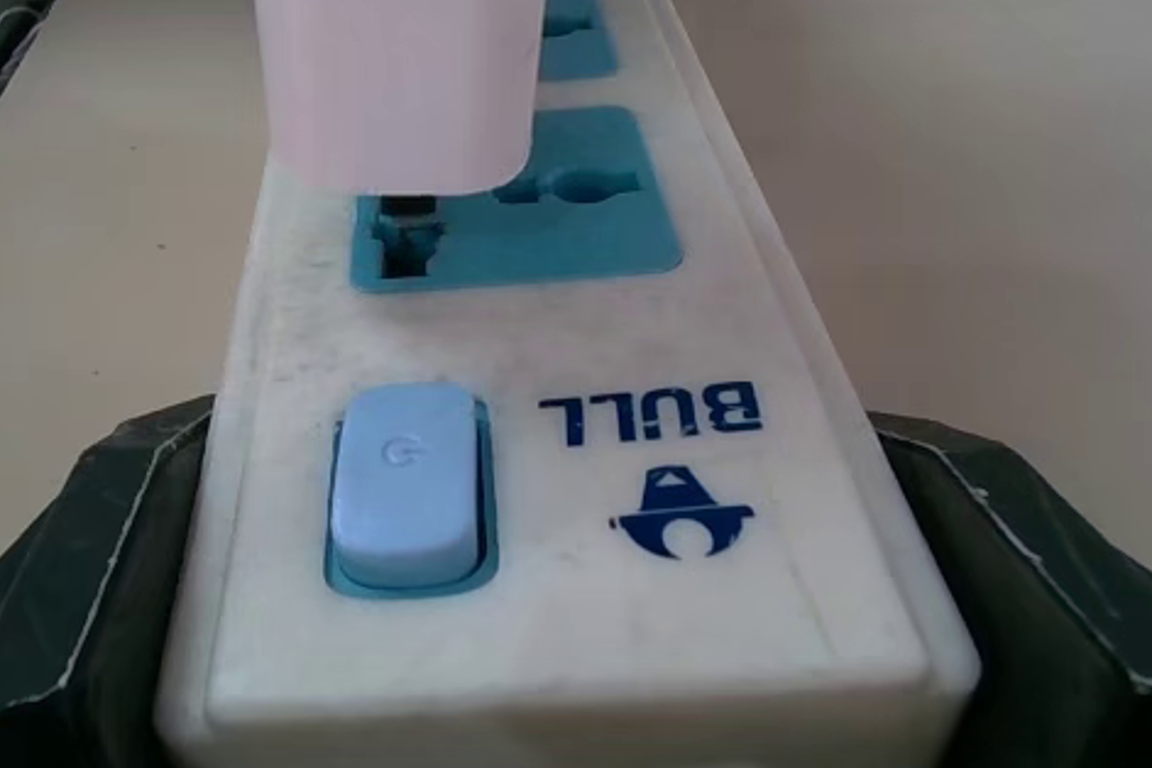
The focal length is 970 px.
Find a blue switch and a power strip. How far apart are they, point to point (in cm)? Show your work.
Blue switch: at (402, 500), depth ≈ 6.9 cm
Power strip: at (664, 659), depth ≈ 6.3 cm
Gap across the image ≈ 2.0 cm
Depth gap = 6.9 − 6.3 = 0.6 cm
Total distance = √(gap across the image² + depth gap²) = √(2.0² + 0.6²) = 2.1 cm
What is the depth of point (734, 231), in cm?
9.2
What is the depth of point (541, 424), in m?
0.08
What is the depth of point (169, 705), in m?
0.06
